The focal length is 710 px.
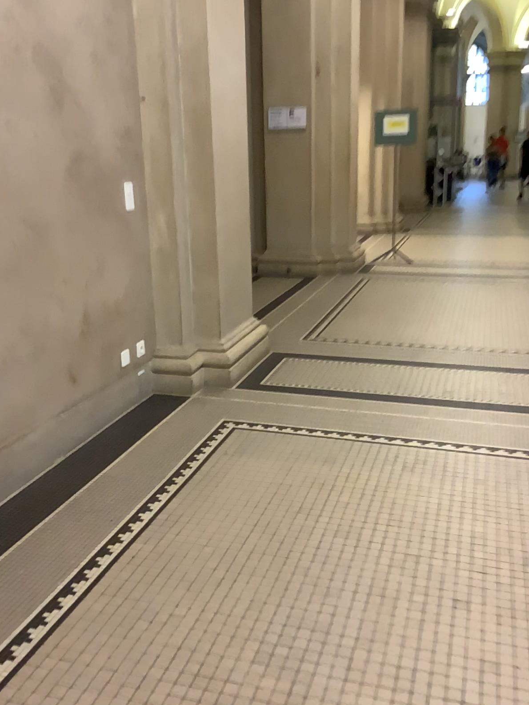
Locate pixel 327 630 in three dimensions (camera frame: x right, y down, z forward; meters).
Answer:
(0.19, 0.82, 2.14)

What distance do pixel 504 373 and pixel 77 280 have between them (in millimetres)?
2576

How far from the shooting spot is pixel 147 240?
409cm

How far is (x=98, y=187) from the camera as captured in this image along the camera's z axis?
11.7 feet

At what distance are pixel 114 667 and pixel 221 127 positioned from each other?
3169 millimetres

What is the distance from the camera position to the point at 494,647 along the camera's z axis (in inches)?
80.8

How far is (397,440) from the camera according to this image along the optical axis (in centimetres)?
347

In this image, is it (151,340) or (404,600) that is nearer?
(404,600)

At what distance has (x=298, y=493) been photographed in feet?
9.75

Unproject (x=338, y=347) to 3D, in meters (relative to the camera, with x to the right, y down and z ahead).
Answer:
(0.50, -0.04, 4.88)

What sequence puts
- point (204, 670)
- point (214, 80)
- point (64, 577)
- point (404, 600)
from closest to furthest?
point (204, 670)
point (404, 600)
point (64, 577)
point (214, 80)

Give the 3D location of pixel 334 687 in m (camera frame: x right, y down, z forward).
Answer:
(0.19, 0.89, 1.93)

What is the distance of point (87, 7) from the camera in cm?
334

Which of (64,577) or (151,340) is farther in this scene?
(151,340)

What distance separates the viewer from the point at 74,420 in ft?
11.5

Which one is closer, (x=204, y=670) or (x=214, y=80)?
(x=204, y=670)

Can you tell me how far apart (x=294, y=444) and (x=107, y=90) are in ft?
6.59

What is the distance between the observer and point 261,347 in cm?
489

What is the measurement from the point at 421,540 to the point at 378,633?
0.55 meters

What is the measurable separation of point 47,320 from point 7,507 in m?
0.82

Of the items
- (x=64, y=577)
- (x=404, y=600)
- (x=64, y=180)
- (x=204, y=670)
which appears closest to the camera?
(x=204, y=670)

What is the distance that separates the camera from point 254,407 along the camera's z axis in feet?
12.9

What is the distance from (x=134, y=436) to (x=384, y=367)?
67.3 inches
